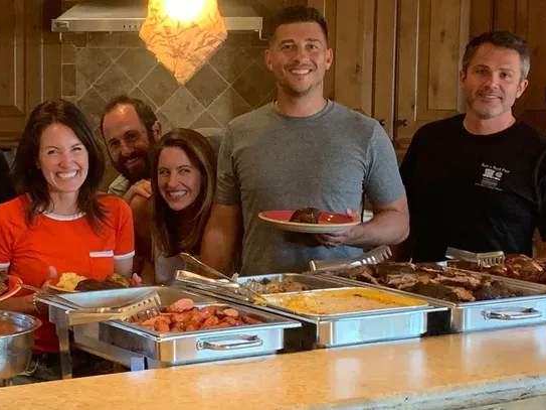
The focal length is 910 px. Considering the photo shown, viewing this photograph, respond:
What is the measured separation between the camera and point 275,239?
9.43 feet

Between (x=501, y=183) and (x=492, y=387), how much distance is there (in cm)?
138

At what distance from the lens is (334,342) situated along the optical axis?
1952 mm

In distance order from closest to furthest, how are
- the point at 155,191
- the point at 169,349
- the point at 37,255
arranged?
the point at 169,349
the point at 37,255
the point at 155,191

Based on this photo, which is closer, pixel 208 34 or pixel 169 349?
pixel 169 349

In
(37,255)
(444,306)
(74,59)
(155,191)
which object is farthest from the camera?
(74,59)

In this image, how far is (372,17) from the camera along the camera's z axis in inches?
196

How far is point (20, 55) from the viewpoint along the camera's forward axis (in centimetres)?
508

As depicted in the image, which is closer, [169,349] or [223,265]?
[169,349]

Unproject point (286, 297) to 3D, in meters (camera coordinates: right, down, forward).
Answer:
(0.03, 0.22, 2.20)

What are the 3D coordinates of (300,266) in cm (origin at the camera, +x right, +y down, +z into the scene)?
(9, 19, 288)

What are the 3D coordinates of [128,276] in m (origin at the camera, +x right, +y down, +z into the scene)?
(-0.44, 0.21, 2.72)

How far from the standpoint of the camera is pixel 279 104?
118 inches

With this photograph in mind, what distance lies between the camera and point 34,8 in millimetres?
5071

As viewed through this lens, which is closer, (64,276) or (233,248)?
(64,276)

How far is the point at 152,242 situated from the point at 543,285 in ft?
4.25

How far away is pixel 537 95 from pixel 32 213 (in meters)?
2.92

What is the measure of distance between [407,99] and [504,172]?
2.03 meters

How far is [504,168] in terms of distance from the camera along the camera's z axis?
303 cm

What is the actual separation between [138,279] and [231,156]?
2.24 feet

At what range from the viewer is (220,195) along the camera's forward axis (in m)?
3.00

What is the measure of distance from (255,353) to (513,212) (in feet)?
4.71

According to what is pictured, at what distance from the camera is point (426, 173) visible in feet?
10.4
